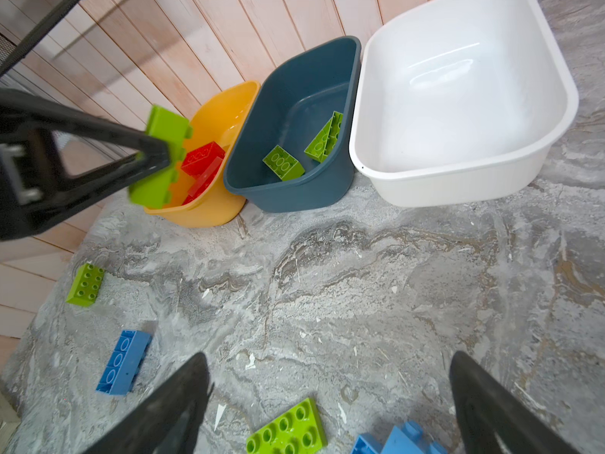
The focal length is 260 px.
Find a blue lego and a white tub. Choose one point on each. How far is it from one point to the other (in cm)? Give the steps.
Blue lego: pixel (130, 351), depth ~ 31.6 cm
White tub: pixel (466, 98), depth ~ 29.8 cm
Gap across the image ~ 49.4 cm
Depth gap = 31.6 - 29.8 = 1.8 cm
Distance = sqrt(gap across the image**2 + depth gap**2) = sqrt(49.4**2 + 1.8**2) = 49.4 cm
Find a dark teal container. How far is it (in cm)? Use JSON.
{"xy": [311, 86], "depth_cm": 43.1}
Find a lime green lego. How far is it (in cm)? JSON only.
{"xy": [89, 276], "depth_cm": 46.7}
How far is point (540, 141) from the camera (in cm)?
16.8
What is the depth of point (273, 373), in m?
0.244
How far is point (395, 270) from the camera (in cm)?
23.9
